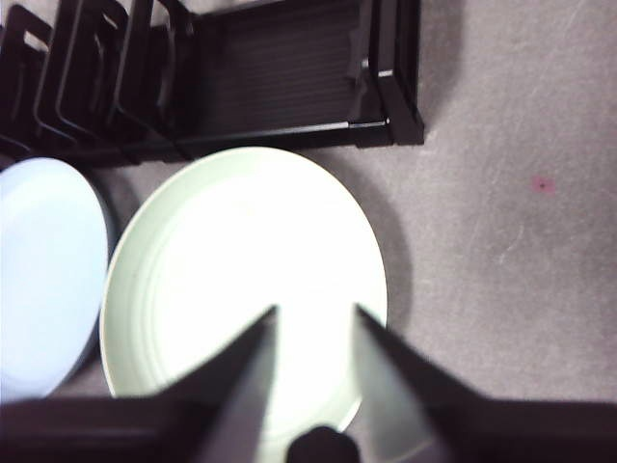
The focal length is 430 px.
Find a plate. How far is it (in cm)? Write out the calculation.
Pixel: (54, 245)
Endpoints: (54, 160), (54, 388)
Apparent span = 388 − 160 = 228 px
Actual span ≈ 17.9 cm
Depth = focal length × actual span / apparent span = 430 × 17.9 / 228 = 33.8 cm
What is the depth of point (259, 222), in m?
0.305
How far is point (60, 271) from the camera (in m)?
0.364
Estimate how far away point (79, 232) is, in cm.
36.4
